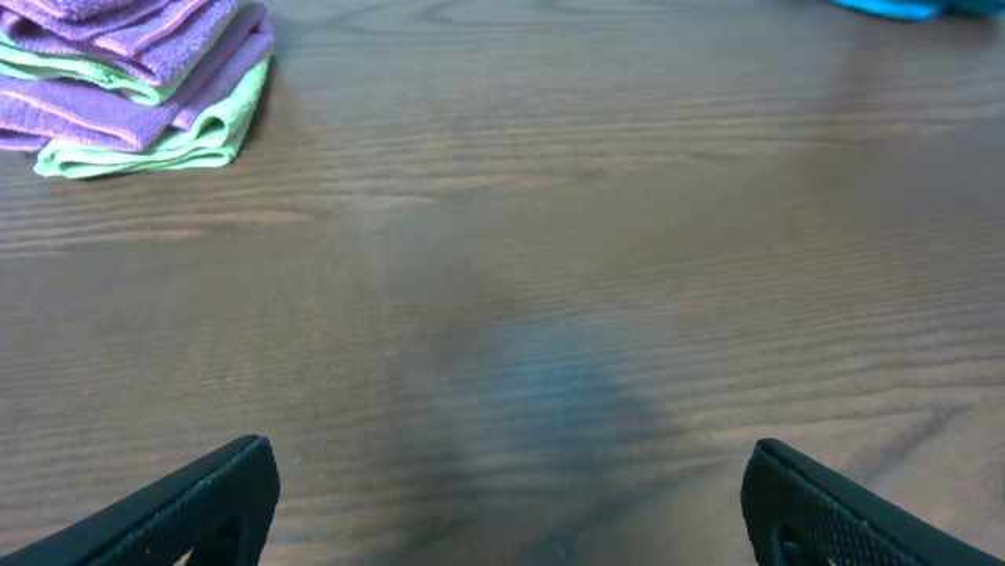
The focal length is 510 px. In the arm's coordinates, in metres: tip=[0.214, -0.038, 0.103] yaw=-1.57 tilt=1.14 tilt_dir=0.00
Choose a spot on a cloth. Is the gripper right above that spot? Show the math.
Cloth: at (204, 147)
Spot straight below the gripper: below the image
Offset right in the image ≈ -0.187 m
Offset up in the image ≈ 0.229 m
Image right, in the arm's axes = (cos(yaw), sin(yaw)) = (cos(-1.57), sin(-1.57)) = (0.001, -1.000)
Image up, in the arm's axes = (-sin(yaw), cos(yaw)) = (1.000, 0.001)
Move = offset right × image right + offset up × image up = -0.187 × (0.001, -1.000) + 0.229 × (1.000, 0.001) = (0.229, 0.187) m
New position = tip + move = (0.214, -0.038) + (0.229, 0.187) = (0.443, 0.149) m
Length of the move = √(0.229² + 0.187²) = 0.296 m
Lined up (within 0.02 m)? 0.296 ≥ 0.02, so no
